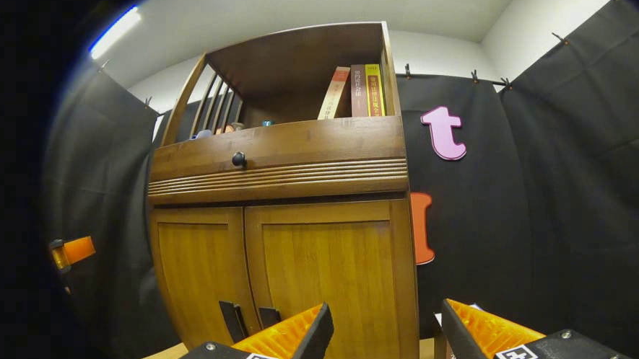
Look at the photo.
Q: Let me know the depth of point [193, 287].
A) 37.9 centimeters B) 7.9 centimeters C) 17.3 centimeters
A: A)
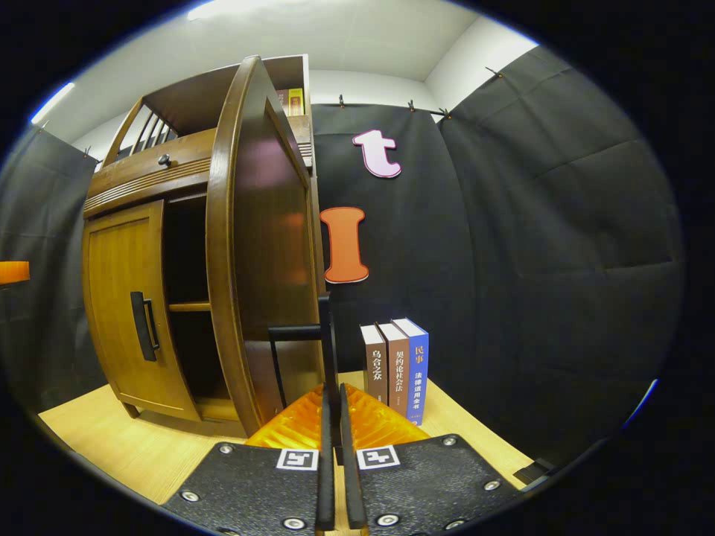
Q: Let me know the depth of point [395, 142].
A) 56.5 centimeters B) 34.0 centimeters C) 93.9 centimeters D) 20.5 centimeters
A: C)
